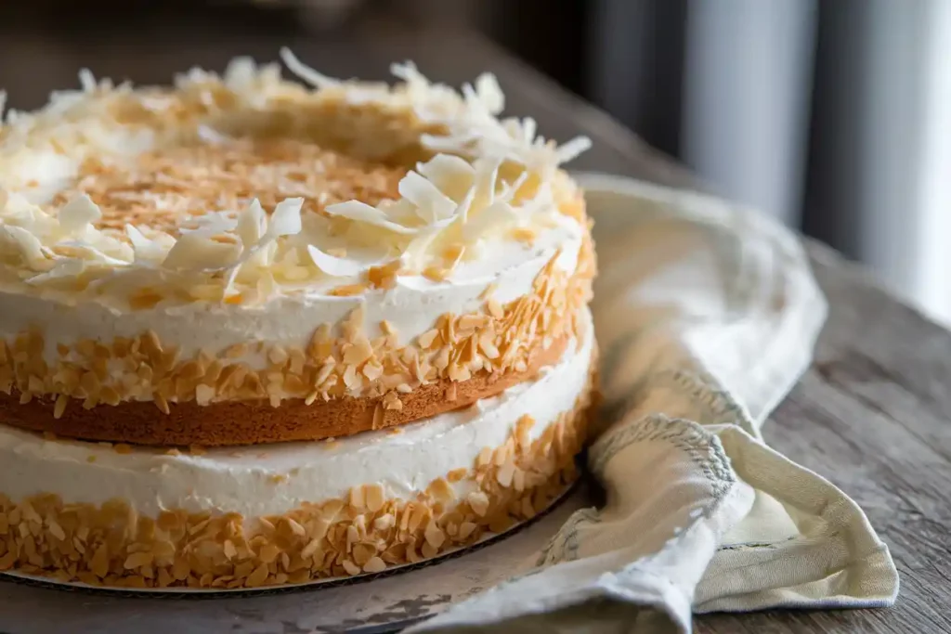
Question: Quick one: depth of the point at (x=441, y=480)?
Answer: The point at (x=441, y=480) sits about 54.3 centimeters away.

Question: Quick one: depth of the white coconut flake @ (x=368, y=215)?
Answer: The white coconut flake @ (x=368, y=215) sits about 52.9 centimeters away.

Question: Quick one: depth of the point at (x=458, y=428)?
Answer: The point at (x=458, y=428) sits about 54.3 centimeters away.

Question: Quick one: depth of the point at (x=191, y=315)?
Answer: The point at (x=191, y=315) sits about 50.6 centimeters away.

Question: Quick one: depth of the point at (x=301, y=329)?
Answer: The point at (x=301, y=329) sits about 51.4 centimeters away.

